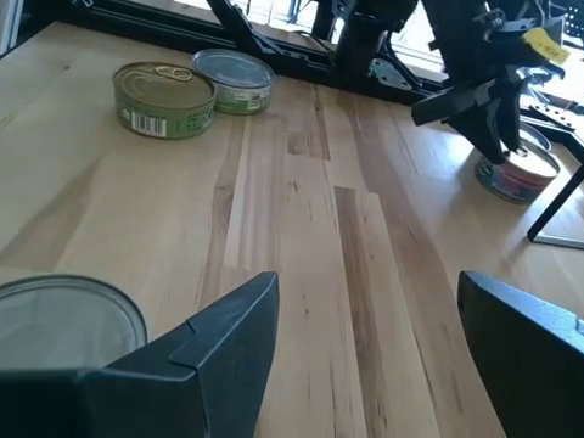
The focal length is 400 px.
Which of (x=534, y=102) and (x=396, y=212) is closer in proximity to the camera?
(x=396, y=212)

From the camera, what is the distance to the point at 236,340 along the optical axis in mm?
74

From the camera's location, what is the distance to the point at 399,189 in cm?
38.7

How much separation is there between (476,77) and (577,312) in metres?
0.235

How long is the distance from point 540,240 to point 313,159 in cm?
24.4

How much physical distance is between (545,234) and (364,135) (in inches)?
8.82

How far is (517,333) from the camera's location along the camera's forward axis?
0.239 feet

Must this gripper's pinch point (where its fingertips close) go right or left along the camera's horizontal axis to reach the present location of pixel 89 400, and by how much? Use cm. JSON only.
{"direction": "left", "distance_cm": 4.2}

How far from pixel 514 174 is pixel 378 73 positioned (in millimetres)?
239

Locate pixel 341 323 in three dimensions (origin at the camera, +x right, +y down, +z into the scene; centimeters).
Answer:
(3.3, 6.8, 25.7)

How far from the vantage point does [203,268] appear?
267mm

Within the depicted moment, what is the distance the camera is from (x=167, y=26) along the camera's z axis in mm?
510

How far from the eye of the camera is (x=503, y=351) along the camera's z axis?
7.8cm

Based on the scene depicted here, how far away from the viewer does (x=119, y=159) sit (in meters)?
0.330

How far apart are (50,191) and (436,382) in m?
0.285

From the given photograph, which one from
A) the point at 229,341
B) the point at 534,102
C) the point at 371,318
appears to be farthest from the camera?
the point at 534,102

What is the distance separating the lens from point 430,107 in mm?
354

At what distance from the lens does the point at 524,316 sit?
2.82 inches

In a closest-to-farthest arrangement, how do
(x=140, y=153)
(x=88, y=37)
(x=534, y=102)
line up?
(x=140, y=153) → (x=88, y=37) → (x=534, y=102)

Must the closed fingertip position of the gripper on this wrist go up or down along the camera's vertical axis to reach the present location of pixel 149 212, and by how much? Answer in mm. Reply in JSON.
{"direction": "up", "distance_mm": 24}

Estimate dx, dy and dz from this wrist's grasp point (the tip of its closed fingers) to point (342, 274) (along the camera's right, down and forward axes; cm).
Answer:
(1.4, 2.2, 18.1)

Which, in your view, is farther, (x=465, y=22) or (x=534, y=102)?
(x=534, y=102)

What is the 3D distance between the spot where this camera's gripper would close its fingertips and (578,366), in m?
0.055

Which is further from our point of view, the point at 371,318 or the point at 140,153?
the point at 140,153

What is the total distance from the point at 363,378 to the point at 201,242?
0.140 meters

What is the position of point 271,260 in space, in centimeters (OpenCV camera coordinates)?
(-1.3, 3.0, 28.4)

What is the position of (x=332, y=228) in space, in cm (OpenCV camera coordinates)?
(3.4, 0.7, 32.3)
